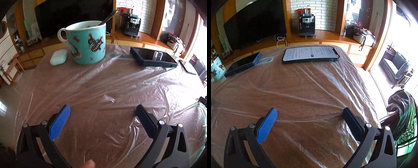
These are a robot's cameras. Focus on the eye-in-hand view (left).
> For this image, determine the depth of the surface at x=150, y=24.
1013 mm.
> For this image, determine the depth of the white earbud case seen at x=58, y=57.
162 mm.
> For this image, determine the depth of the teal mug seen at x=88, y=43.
125 mm.
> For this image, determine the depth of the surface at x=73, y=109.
109 mm.
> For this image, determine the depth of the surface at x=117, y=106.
112 mm.
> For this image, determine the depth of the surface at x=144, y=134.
86 mm.
